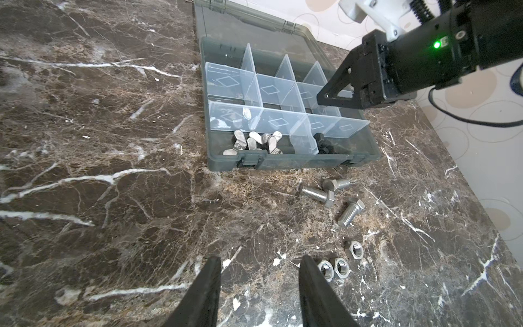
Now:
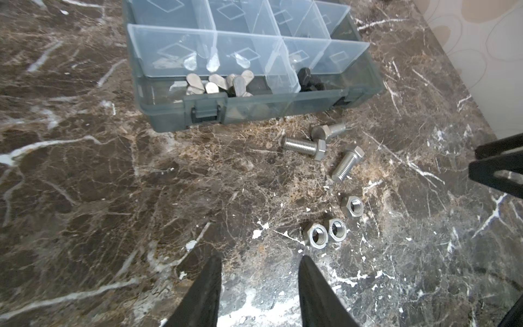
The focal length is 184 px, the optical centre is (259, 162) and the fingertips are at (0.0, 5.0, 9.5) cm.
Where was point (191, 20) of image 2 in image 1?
[240, 91]
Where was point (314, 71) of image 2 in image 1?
[326, 135]
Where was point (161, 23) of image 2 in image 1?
[220, 92]
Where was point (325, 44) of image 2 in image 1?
[336, 119]
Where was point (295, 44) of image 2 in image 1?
[315, 118]
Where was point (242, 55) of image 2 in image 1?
[276, 122]
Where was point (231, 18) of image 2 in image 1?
[269, 94]
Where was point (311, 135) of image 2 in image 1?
[322, 185]
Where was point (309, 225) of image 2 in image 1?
[318, 261]
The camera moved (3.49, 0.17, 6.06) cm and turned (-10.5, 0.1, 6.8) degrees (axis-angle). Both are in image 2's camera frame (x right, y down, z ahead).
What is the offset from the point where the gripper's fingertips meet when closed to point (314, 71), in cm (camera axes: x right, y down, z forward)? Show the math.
Match in image 1: (326, 135)
Lens distortion: small, but non-square pixels can throw off triangulation
Depth: about 27.8 cm
Right of the camera: about 8.3 cm
Down from the camera: about -12.9 cm
Offset = (right, down, depth) - fingertips = (8.3, -12.9, 27.8) - (0.0, 5.0, 9.5) = (8.3, -17.9, 18.3) cm
Between the fingers? no
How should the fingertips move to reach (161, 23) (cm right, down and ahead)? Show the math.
Match in image 1: (220, 92)
Lens distortion: small
Without the rotation = (220, 92) rotated by (10.5, -0.1, -6.8) degrees = (205, 56)
Shift in x = 205 - 161 = 44 px
Pixels from centre = 205 - 259 = -54 px
Depth = (focal length * move right - pixels from centre * move ahead) / shift = (184 * 3.49 - (-54) * 6.06) / 44 = (642.16 - (-327.24)) / 44 = 969.4 / 44 = 22.0 cm
Right of the camera: about -11.7 cm
Down from the camera: about -15.7 cm
Offset = (right, down, depth) - fingertips = (-11.7, -15.7, 22.0) - (0.0, 5.0, 9.5) = (-11.7, -20.7, 12.5) cm
Between the fingers? no
